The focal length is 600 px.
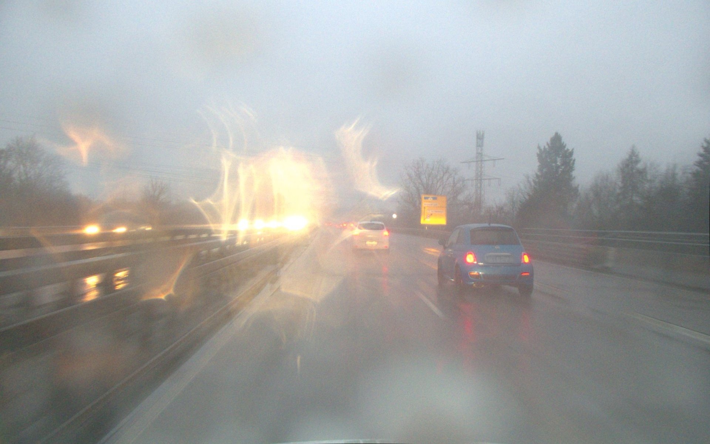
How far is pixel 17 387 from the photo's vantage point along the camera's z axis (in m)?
4.85

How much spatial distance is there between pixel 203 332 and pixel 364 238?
1837 centimetres

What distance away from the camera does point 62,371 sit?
5.55 metres

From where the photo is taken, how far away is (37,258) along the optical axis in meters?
7.88

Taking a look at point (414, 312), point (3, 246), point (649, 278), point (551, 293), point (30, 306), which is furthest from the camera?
point (414, 312)

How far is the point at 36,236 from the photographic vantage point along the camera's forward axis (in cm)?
776

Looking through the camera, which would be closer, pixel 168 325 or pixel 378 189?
pixel 168 325

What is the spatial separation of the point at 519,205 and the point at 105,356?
8147 millimetres

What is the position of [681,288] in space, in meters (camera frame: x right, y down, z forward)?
(7.78, 1.63, 14.47)

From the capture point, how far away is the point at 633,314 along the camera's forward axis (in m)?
10.2

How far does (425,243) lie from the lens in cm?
7096

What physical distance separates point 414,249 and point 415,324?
8.42 metres

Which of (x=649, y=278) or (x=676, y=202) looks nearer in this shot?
(x=649, y=278)

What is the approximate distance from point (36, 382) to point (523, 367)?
878cm

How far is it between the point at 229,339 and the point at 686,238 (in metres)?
16.4

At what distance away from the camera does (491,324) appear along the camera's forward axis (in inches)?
455

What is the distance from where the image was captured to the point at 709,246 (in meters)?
17.9

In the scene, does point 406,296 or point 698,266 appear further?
point 406,296

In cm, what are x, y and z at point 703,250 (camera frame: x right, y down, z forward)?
(1043, 93, 1817)

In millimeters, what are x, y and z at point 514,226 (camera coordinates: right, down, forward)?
(3053, 145, 11857)

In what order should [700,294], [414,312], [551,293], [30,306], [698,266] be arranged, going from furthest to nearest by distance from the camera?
[414,312], [698,266], [700,294], [551,293], [30,306]

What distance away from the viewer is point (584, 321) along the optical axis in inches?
449

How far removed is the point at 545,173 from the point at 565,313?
8.61 feet
